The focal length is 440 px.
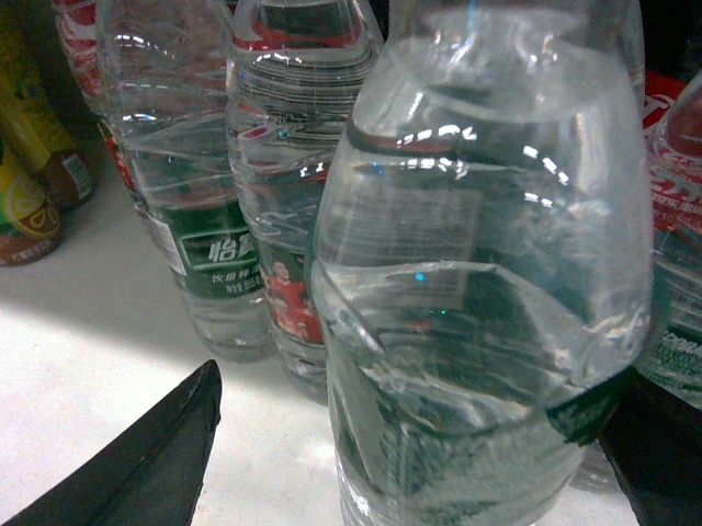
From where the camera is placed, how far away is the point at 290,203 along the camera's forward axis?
0.152m

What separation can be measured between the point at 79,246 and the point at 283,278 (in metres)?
0.264

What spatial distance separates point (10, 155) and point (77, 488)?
33.4 centimetres

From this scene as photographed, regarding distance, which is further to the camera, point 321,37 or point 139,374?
point 139,374

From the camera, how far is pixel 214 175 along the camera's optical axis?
0.588ft

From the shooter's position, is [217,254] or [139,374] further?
[139,374]

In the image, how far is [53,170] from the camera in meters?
0.353

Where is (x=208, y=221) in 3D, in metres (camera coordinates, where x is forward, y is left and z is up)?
(0.191, 0.066, 0.023)

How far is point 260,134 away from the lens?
0.458 feet

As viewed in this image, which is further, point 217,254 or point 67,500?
point 217,254

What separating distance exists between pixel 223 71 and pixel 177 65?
16mm

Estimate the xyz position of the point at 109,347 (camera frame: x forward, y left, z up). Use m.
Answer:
(0.278, 0.160, -0.047)

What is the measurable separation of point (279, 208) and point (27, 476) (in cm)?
19.9

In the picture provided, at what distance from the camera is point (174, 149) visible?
0.174m

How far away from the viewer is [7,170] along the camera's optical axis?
301mm

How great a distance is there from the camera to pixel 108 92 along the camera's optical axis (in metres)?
0.170

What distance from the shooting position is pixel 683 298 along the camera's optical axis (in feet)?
0.419
